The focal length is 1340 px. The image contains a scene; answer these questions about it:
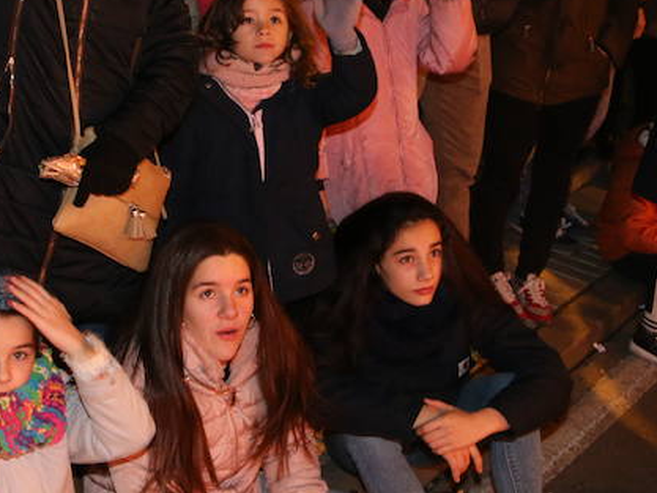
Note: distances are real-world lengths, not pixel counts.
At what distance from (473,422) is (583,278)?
2.60 m

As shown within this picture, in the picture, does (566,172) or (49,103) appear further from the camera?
(566,172)

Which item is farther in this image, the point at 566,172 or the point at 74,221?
the point at 566,172

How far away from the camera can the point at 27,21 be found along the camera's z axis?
3.74 m

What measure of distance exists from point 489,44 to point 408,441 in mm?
1926

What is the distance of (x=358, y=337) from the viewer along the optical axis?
4517 millimetres

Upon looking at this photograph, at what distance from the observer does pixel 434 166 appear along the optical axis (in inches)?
207

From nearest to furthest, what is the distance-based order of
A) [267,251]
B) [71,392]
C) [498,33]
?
[71,392] < [267,251] < [498,33]

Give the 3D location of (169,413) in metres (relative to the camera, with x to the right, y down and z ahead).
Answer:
(-0.46, 0.48, 3.85)

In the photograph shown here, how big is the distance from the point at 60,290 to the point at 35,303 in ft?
1.99

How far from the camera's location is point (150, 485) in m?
3.81

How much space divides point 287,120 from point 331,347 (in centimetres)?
77

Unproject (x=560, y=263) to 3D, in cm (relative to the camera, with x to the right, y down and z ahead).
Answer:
(115, 8, 693)

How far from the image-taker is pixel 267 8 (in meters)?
4.40

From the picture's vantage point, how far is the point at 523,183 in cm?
745

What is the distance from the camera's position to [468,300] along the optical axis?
15.4 ft

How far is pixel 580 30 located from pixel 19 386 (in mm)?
3275

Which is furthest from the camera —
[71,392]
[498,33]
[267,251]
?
[498,33]

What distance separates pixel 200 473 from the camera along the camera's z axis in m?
3.89

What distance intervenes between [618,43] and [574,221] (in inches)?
60.3

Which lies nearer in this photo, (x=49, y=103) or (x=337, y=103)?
(x=49, y=103)

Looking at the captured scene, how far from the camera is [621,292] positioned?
21.9 ft

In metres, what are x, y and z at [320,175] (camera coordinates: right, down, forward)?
(-0.03, -0.27, 5.05)
